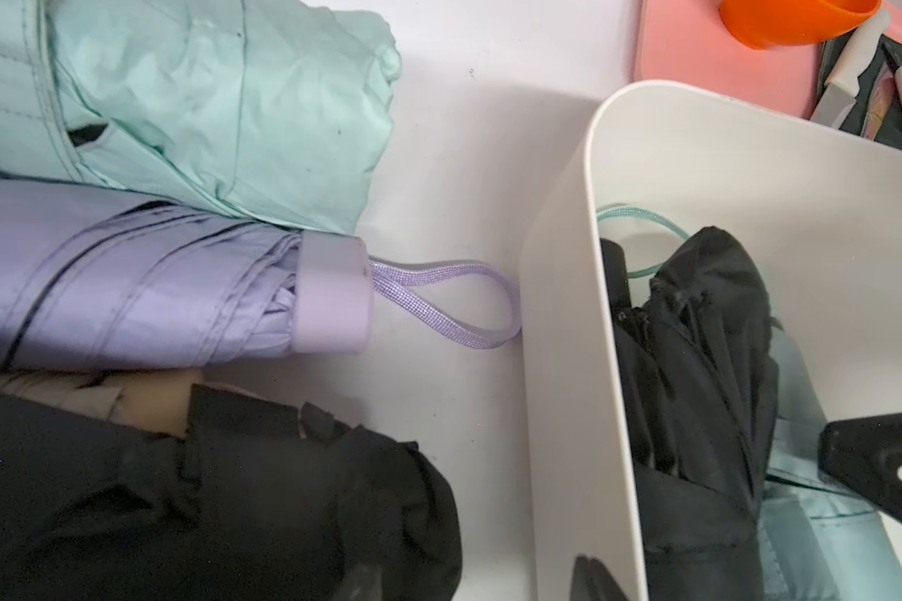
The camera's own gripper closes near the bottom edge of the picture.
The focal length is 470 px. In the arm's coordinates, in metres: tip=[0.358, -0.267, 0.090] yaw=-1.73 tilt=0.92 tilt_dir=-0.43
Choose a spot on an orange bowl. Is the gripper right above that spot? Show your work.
Orange bowl: at (796, 2)
Going straight down, the gripper lands at: (440, 569)
Error right in the picture ≈ 0.217 m
Error up in the picture ≈ 0.289 m
Picture right, in the arm's axes = (cos(yaw), sin(yaw)) = (cos(-1.73), sin(-1.73)) = (-0.159, -0.987)
Picture up, in the arm's axes = (-sin(yaw), cos(yaw)) = (0.987, -0.159)
Move = error right · picture right + error up · picture up = 0.217 · (-0.159, -0.987) + 0.289 · (0.987, -0.159) = (0.251, -0.260) m
New position = tip + move = (0.358, -0.267) + (0.251, -0.260) = (0.609, -0.527) m
Distance to move = √(0.251² + (-0.260)²) = 0.361 m
Lined up (within 0.02 m)? 0.361 ≥ 0.02, so no
